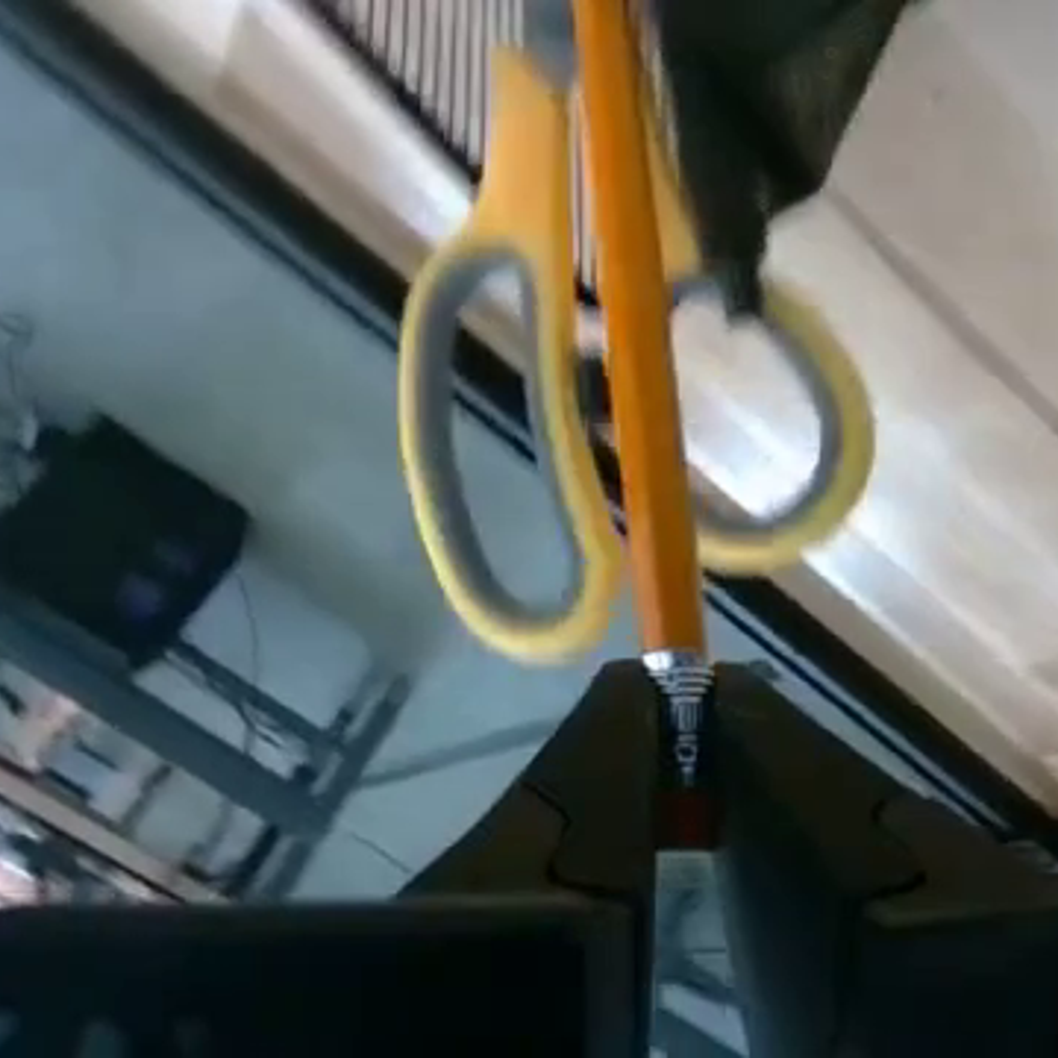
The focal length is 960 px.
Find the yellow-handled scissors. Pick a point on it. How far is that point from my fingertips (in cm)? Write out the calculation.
Where the fingertips would meet: pixel (681, 705), depth ≈ 11.0 cm
Yellow-handled scissors: pixel (509, 239), depth ≈ 15.4 cm
Ahead = object depth - fingertip depth = 15.4 - 11.0 = 4.4 cm
Right of the fingertips ≈ -2.4 cm
Down from the fingertips ≈ -6.8 cm
Total distance = √(ahead² + right² + down²) = √(4.4² + (-2.4)² + (-6.8)²) = 8.4 cm
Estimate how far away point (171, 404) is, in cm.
233.0
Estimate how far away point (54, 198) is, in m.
1.905
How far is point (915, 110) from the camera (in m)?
0.223
